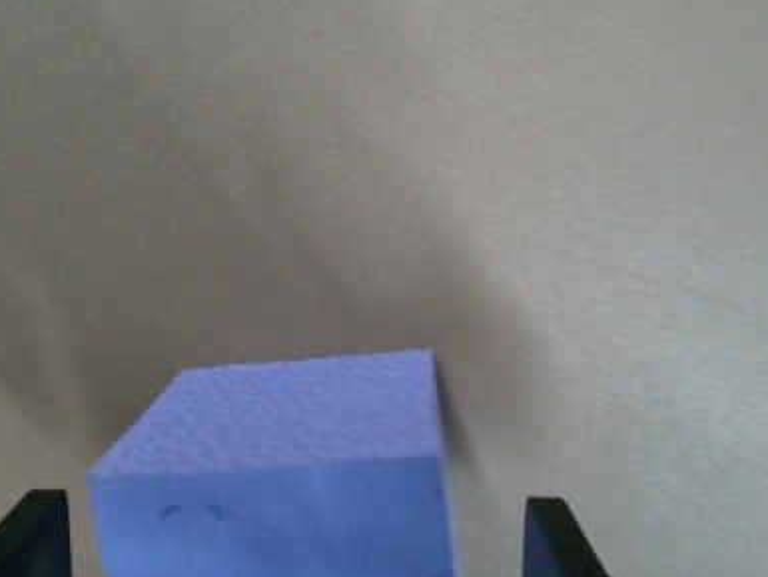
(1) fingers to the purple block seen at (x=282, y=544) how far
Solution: 0.048 m
